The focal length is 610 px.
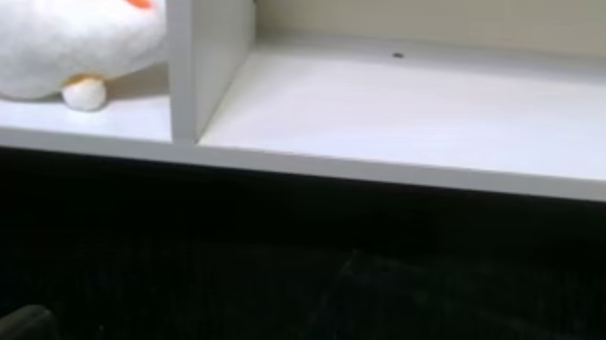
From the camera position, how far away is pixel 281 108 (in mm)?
359

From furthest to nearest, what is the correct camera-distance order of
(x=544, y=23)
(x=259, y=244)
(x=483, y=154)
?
(x=544, y=23), (x=259, y=244), (x=483, y=154)

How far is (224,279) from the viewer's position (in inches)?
14.25

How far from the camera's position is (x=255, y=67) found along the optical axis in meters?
0.412

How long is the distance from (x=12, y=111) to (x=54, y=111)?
0.021 metres

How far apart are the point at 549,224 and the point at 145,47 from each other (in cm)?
29.1

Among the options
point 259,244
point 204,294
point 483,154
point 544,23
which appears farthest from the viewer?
point 544,23

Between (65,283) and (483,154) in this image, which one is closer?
(483,154)

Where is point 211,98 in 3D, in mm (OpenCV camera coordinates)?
(-50, -40, 343)

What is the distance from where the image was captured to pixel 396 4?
453 millimetres

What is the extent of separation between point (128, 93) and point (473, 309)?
0.237 meters

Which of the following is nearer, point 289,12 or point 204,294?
point 204,294

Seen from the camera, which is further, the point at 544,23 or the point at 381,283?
the point at 544,23

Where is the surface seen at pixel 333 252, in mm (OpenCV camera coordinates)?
(20, 52, 387)

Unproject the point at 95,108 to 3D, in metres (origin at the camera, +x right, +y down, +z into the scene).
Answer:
(-0.114, -0.035, 0.344)

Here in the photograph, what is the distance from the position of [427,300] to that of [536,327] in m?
0.062

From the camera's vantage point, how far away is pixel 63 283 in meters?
0.358

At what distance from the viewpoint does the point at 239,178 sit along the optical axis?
1.502 ft

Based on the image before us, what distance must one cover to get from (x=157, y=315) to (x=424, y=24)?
0.283m

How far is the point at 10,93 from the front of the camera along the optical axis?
34.5cm

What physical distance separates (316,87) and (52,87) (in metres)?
0.154

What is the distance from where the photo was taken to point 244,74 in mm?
402

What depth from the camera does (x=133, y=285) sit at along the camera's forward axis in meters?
0.358
